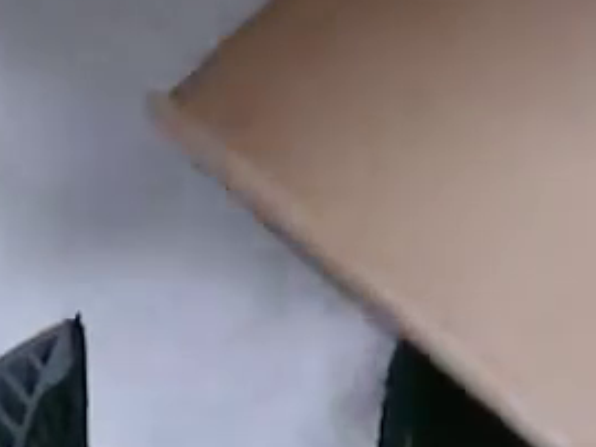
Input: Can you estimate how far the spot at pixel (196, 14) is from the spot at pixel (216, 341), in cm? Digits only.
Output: 5.7
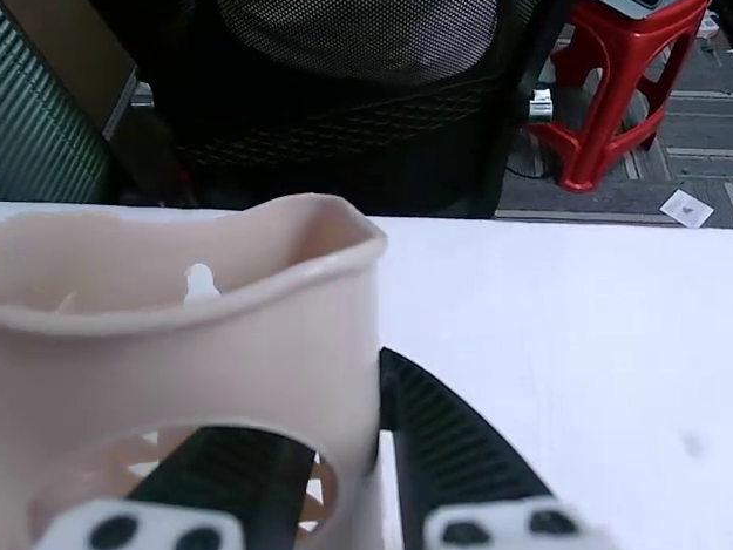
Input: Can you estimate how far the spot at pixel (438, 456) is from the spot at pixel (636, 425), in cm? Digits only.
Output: 27.0
